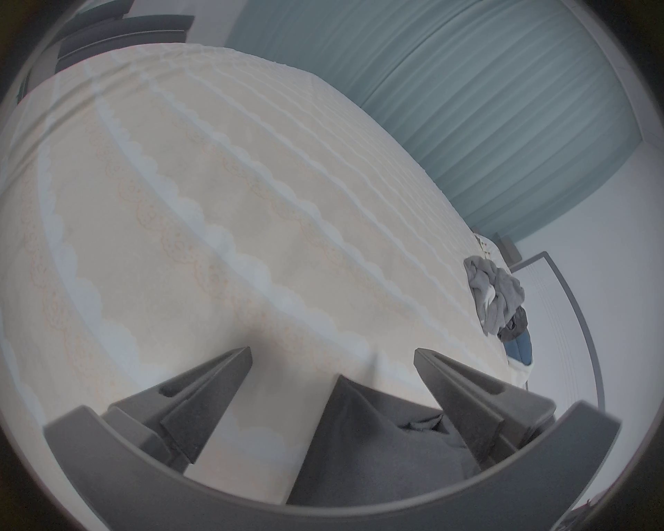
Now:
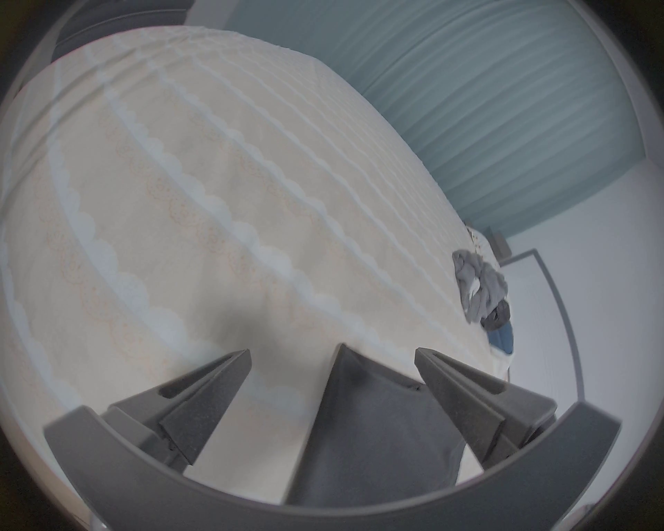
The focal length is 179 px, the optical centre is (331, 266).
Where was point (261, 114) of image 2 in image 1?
[251, 118]
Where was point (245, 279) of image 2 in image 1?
[213, 293]
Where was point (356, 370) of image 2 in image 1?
[357, 406]
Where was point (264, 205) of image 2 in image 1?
[245, 208]
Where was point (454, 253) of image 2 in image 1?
[466, 260]
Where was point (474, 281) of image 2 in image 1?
[489, 289]
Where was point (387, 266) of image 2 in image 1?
[395, 276]
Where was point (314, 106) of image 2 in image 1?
[310, 113]
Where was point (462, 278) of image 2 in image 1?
[477, 286]
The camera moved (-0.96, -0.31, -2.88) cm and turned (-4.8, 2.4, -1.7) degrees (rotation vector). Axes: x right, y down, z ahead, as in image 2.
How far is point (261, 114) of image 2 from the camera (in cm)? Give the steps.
Match in image 1: (251, 118)
Lens distortion: too large to triangulate
Depth ≈ 18.0 cm
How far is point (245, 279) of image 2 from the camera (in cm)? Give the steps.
Match in image 1: (213, 293)
Lens distortion: too large to triangulate
Depth ≈ 11.2 cm
